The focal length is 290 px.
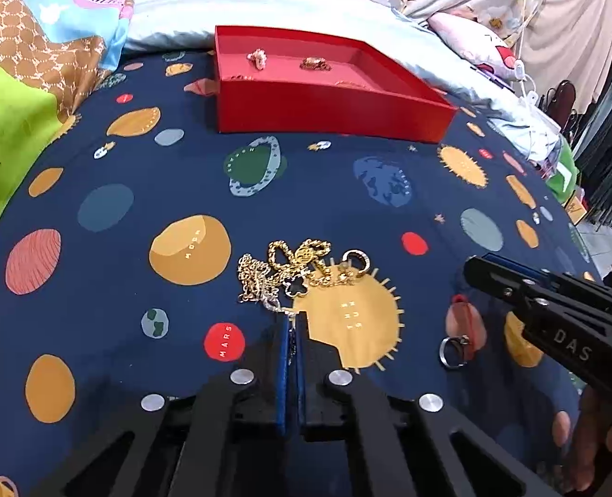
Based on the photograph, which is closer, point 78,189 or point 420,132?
point 78,189

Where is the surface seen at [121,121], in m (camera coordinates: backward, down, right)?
(-0.209, -0.117, -0.168)

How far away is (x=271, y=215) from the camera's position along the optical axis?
0.579 ft

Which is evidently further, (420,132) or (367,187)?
(420,132)

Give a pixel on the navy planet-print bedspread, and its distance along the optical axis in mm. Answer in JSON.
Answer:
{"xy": [179, 184], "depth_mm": 176}

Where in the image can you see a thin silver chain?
[289, 313]

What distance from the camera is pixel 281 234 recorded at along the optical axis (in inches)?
6.69

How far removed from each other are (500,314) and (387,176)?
14.1 centimetres

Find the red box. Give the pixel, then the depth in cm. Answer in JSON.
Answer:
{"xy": [324, 108], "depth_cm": 22.3}

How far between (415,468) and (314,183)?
18.2 centimetres

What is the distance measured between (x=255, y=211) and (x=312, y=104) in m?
0.109

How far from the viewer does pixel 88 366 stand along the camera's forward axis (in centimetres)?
9.9

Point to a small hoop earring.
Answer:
(442, 355)

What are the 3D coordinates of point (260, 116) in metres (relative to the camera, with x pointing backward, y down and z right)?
(-0.214, -0.106, -0.036)

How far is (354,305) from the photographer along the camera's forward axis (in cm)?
15.4

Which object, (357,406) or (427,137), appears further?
(427,137)

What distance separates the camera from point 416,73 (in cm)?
43.8

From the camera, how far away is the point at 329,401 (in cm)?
7.2

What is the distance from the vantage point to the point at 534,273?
0.138 meters

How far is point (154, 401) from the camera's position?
62 mm

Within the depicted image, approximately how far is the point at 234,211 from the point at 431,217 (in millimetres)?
147
